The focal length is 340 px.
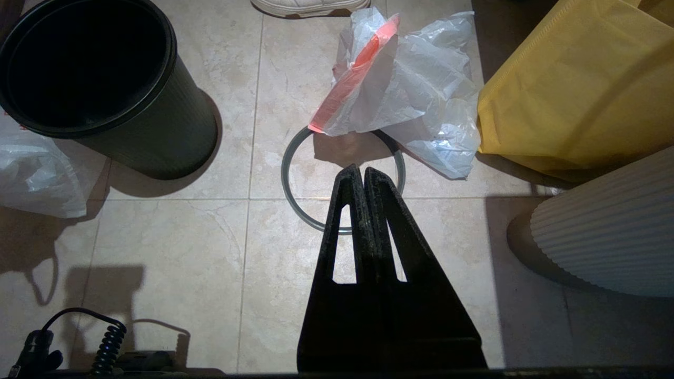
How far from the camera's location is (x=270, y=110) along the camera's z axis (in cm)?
75.1

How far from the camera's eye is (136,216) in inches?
27.22

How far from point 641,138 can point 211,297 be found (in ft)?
2.492

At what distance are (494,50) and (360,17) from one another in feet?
1.645

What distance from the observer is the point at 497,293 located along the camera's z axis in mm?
643

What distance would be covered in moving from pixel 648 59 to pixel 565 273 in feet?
1.156

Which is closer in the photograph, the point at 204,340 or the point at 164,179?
the point at 204,340

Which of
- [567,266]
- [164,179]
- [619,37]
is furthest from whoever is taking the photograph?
[164,179]

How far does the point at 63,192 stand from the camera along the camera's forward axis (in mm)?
644

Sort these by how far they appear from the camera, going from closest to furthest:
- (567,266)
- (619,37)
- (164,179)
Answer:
(619,37) → (567,266) → (164,179)

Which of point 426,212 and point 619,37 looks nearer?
point 619,37

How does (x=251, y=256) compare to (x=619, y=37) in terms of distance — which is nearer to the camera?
(x=619, y=37)

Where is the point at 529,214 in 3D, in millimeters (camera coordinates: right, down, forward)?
(355, 44, 625)

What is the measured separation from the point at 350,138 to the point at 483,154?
0.931 feet

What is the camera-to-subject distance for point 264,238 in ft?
2.218

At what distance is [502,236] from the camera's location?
0.673 meters

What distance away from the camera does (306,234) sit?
67.7 centimetres

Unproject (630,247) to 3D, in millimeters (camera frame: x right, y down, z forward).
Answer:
(347, 67, 398)

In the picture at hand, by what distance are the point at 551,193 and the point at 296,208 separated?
20.69 inches

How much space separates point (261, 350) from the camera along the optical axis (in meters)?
0.618

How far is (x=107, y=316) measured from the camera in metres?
0.640

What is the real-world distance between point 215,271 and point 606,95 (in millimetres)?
704

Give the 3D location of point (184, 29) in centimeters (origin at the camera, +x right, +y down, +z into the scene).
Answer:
(-36.7, -38.7, 80.7)
